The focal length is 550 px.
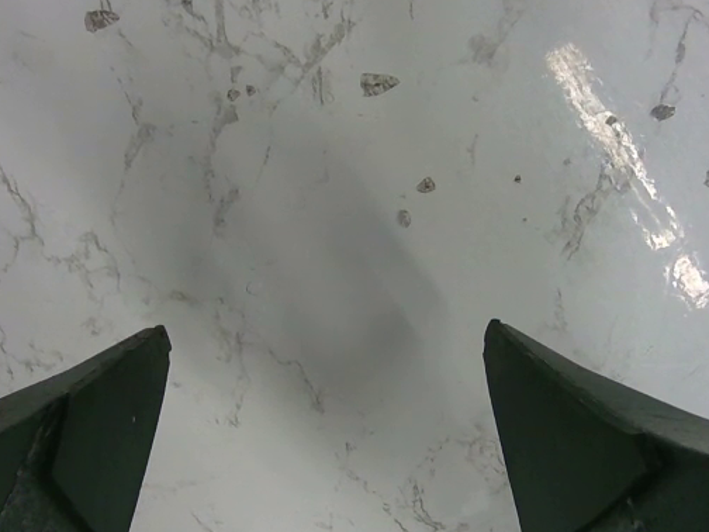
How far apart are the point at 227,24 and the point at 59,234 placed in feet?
0.29

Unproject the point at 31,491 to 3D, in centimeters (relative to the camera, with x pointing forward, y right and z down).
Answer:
(7.9, -4.8, 3.4)

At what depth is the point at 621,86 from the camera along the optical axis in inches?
6.35

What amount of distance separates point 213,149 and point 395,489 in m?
0.13

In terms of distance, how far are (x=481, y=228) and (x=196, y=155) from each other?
9.2 centimetres

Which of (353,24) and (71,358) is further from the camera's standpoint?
(71,358)

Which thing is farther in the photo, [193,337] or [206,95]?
[193,337]

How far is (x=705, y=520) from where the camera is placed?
0.06 meters

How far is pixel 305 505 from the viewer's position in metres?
0.20

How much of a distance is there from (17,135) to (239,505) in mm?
150

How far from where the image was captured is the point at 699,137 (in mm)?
164

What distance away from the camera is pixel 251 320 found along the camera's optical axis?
0.18 m

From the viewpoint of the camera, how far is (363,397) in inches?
7.46

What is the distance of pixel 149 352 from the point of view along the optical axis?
0.431 ft

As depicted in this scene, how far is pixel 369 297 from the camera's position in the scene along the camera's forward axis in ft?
0.59

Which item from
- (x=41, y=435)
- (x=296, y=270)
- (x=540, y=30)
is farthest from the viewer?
(x=296, y=270)

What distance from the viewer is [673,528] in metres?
0.07

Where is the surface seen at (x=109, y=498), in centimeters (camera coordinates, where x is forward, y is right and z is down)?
(10.7, -4.9, 4.7)

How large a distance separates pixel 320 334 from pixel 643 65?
126 millimetres

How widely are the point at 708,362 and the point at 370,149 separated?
12.9 cm

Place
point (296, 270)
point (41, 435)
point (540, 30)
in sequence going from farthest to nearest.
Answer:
point (296, 270)
point (540, 30)
point (41, 435)

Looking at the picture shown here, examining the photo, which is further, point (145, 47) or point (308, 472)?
point (308, 472)

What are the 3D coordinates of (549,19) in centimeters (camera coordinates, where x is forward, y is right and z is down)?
(15.7, 5.5, -7.0)
